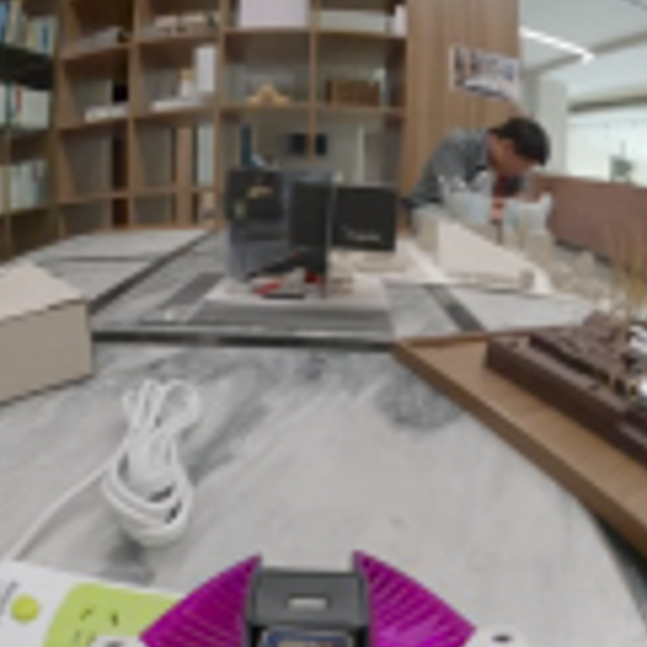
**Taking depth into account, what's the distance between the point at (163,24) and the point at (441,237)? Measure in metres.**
2.385 metres

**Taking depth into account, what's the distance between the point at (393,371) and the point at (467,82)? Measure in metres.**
2.578 metres

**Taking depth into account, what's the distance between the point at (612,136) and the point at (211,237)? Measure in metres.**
7.261 metres

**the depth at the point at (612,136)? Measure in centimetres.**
590.9 centimetres

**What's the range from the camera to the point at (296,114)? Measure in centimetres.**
267.7 centimetres

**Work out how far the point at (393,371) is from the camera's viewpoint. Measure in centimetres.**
50.7 centimetres

